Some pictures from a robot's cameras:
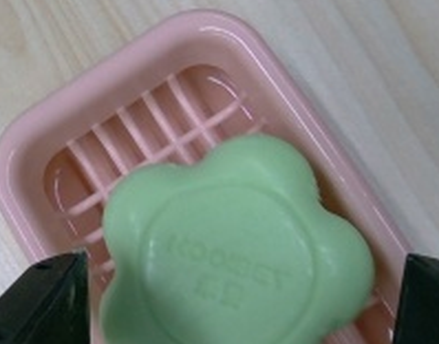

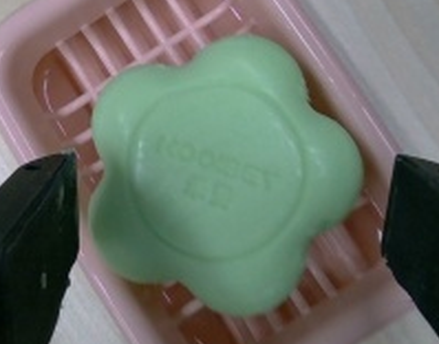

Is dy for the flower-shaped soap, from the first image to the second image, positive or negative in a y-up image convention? Positive.
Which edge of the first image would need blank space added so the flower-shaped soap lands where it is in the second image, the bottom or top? Bottom.
